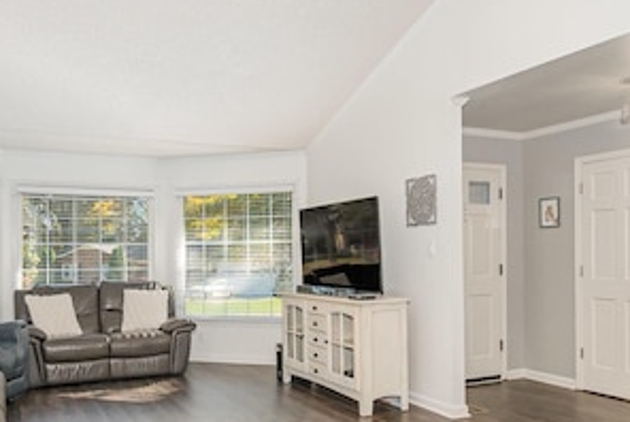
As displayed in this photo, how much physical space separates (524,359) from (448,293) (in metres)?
1.96

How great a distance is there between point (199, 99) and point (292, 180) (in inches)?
68.2

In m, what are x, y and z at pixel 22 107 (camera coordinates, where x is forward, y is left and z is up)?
(5.21, 2.47, 0.84)

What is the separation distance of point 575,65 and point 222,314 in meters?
4.53

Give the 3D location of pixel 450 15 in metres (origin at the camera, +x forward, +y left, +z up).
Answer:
(4.45, -0.92, 1.32)

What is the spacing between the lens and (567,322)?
17.8 ft

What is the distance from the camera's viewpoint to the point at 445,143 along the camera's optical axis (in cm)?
446

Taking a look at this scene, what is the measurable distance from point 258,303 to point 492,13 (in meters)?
4.00

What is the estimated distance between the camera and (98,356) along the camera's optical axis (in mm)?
5590

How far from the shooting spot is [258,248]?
6.95 m

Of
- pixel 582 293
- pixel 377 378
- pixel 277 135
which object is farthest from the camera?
pixel 277 135

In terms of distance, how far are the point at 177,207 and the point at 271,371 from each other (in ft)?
7.28

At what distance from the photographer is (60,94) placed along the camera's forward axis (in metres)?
5.10

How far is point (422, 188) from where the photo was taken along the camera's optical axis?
467 centimetres

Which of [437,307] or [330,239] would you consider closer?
[437,307]

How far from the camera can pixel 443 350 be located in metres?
4.39

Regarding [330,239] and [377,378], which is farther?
[330,239]

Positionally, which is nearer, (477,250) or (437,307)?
(437,307)

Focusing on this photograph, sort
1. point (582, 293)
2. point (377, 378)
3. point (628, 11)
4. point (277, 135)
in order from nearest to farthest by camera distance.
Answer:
point (628, 11) < point (377, 378) < point (582, 293) < point (277, 135)

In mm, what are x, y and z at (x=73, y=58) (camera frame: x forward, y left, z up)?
(4643, 1798, 1105)

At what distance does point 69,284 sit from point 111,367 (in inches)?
53.3

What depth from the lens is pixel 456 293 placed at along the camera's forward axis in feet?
14.3

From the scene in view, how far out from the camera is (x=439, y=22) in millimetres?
4557
